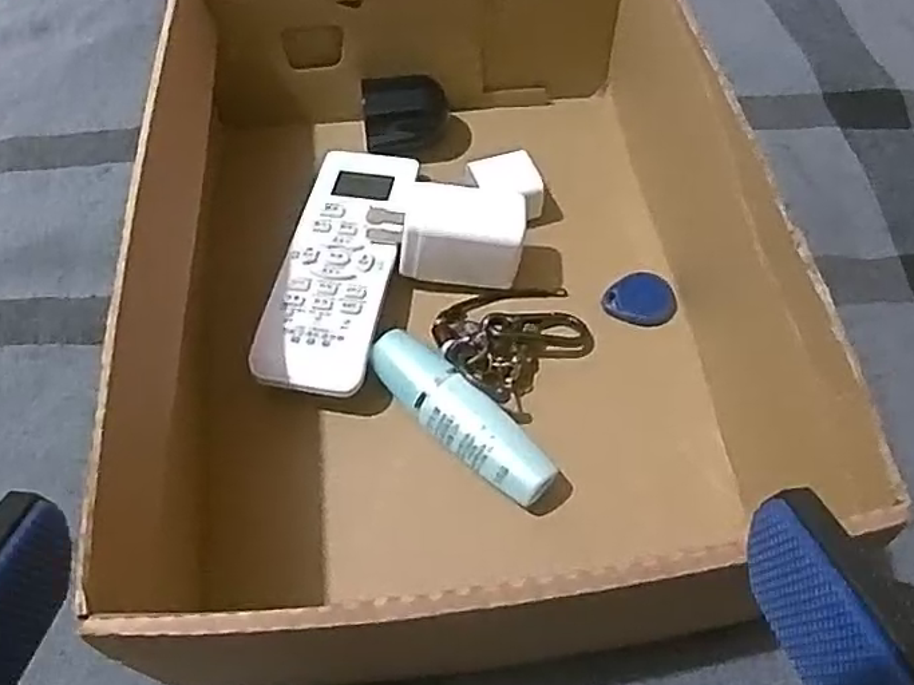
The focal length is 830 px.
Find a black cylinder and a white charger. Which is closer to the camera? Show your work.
Black cylinder: at (407, 111), depth: about 39.6 cm
White charger: at (465, 236), depth: about 33.7 cm
Compare the depths: 33.7 < 39.6
Closer: white charger
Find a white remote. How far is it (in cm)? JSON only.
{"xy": [333, 292], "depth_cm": 34.4}
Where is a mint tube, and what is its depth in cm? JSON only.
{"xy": [465, 436], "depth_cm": 30.4}
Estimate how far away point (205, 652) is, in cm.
19.7
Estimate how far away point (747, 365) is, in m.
0.29
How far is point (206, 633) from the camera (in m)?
0.18
